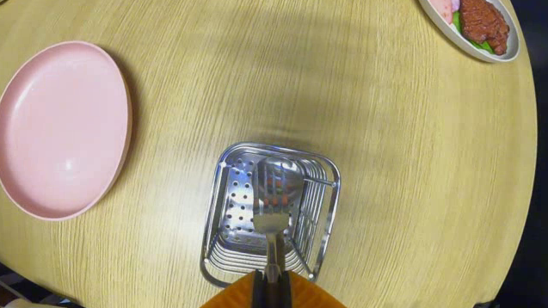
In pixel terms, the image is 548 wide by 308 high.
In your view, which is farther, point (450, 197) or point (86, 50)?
point (450, 197)

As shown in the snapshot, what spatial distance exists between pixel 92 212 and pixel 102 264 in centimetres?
6.6

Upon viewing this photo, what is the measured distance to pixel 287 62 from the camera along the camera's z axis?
0.276 metres

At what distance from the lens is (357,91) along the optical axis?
27.7 centimetres

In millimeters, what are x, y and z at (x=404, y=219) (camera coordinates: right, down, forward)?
(136, 78, 265)

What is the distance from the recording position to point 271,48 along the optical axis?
27.7cm

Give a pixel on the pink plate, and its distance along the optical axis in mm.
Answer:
[60,129], 247 mm

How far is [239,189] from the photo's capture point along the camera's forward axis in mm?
242

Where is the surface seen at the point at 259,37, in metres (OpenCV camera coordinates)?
(-0.014, -0.143, 0.277)

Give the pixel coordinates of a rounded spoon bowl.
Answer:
(290,172)

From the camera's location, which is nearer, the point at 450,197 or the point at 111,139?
the point at 111,139

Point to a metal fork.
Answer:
(272, 206)

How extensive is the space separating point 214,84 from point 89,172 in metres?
0.168

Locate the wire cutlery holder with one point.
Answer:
[231,223]

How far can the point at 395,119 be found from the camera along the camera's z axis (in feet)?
0.905

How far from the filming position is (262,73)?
273 mm

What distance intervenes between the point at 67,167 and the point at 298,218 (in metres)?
0.253

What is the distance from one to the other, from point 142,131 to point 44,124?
13.4cm

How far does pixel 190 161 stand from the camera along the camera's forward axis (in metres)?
0.261

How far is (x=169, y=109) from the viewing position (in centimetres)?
26.4
